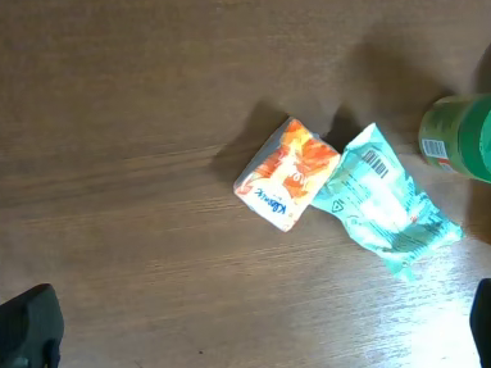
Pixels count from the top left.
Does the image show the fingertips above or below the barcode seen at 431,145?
below
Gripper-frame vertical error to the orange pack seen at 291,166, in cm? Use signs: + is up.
-7.3
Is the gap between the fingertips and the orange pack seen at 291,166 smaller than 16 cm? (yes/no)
no
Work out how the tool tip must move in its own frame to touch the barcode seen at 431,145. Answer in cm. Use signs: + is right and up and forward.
[+13.4, -6.9, +24.1]
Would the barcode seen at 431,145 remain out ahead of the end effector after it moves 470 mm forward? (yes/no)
no
